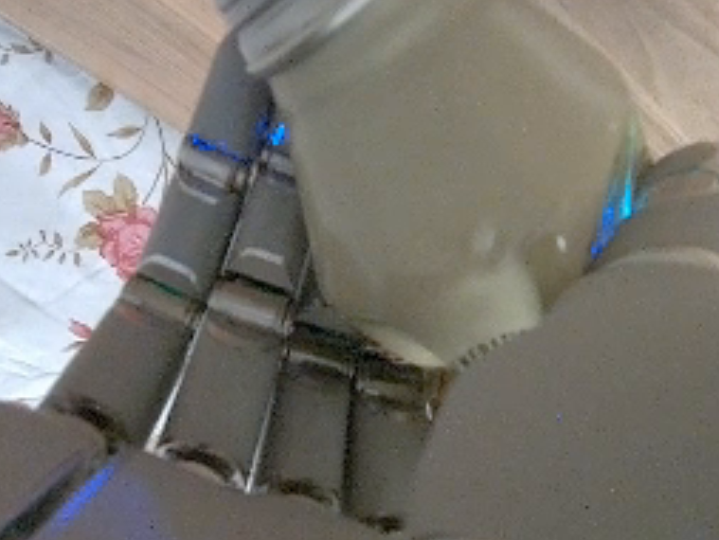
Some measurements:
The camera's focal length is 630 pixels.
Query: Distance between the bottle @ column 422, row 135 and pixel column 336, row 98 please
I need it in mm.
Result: 14 mm
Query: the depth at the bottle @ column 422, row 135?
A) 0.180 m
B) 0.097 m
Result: B) 0.097 m
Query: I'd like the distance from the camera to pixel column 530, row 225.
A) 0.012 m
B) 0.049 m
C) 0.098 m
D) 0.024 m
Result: C) 0.098 m
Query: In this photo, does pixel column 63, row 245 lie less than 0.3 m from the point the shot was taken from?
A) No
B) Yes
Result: A) No
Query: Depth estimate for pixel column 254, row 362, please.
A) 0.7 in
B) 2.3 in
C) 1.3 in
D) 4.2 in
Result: D) 4.2 in
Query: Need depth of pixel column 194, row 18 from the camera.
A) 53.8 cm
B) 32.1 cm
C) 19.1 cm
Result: B) 32.1 cm
